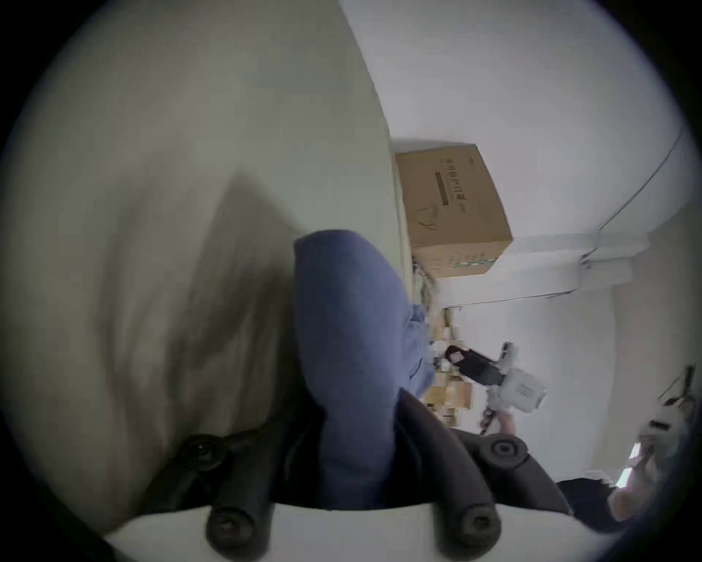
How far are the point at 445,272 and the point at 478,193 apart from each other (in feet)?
1.547

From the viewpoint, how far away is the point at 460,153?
928 mm

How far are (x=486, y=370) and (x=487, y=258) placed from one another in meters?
0.743

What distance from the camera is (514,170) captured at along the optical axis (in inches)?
36.67

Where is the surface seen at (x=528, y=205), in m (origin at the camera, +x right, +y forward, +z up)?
(1.434, 1.206, 0.621)

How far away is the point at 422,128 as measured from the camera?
32.18 inches

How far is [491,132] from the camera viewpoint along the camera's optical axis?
73.3cm

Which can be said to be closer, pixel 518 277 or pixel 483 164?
pixel 483 164

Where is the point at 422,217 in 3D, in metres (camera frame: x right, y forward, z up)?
(0.337, 0.913, 0.306)

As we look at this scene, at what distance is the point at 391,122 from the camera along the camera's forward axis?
2.620ft

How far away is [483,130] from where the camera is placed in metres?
0.737

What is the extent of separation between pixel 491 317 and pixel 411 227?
2.989 meters

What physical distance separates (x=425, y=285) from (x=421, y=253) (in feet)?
0.472

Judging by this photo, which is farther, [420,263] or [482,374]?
[420,263]

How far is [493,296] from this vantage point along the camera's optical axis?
9.022 ft

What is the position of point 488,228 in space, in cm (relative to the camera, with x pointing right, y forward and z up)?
(62.2, 78.9, 24.2)

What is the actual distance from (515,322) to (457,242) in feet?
10.192

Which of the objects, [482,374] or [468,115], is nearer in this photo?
[482,374]

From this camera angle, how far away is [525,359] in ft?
8.187

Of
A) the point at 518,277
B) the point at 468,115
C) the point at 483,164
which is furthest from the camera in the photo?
the point at 518,277

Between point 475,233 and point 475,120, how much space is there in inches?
23.19

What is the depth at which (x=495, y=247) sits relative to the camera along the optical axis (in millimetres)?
765

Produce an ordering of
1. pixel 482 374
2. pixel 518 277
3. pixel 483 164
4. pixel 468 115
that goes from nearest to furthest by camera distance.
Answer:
pixel 482 374, pixel 468 115, pixel 483 164, pixel 518 277
